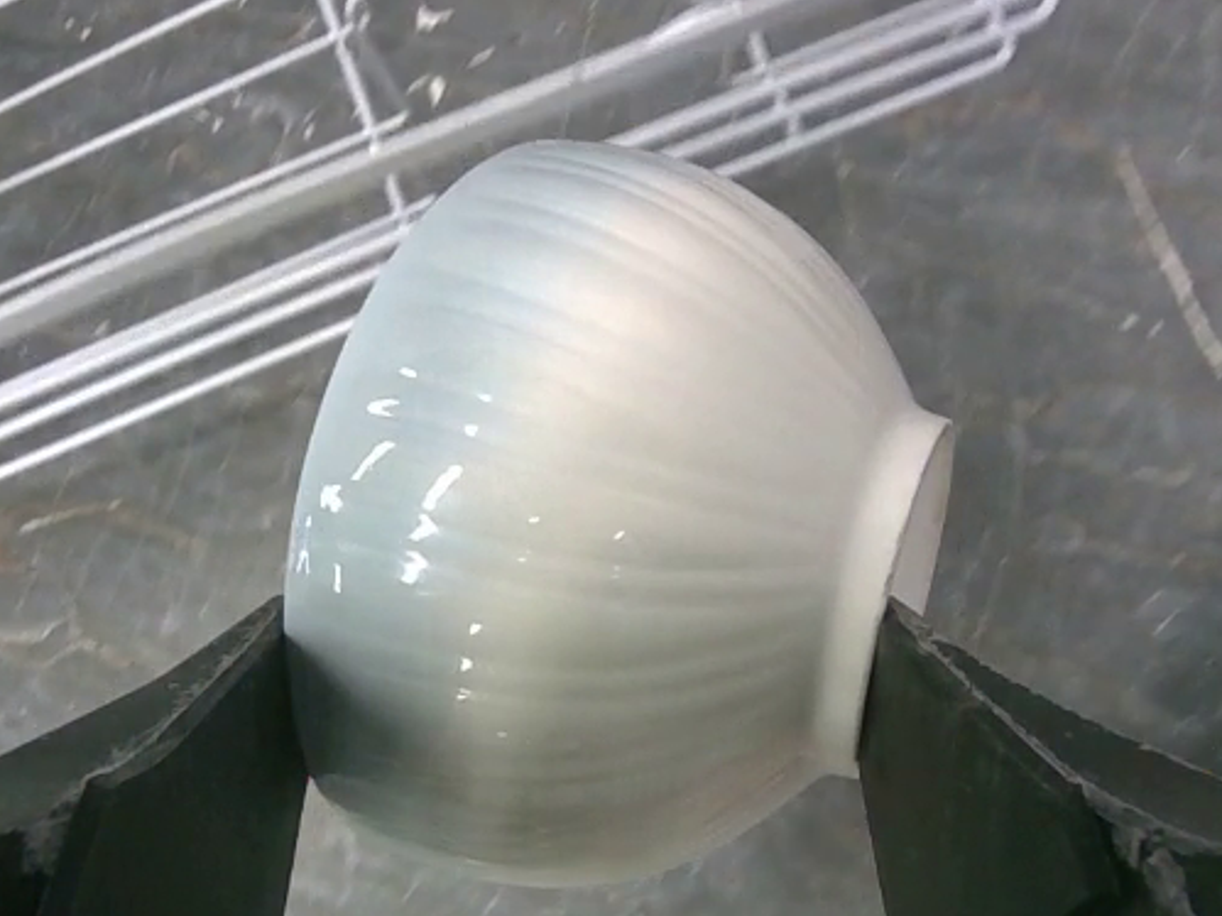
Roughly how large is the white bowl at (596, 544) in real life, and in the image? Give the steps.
Real size ≈ 9.3 cm
Opposite edges: (492, 876), (735, 185)
Apparent size = √((735 − 492)² + (876 − 185)²) = 732 px
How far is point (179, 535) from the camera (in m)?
0.316
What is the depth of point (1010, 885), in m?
0.089
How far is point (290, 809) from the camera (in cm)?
12.7
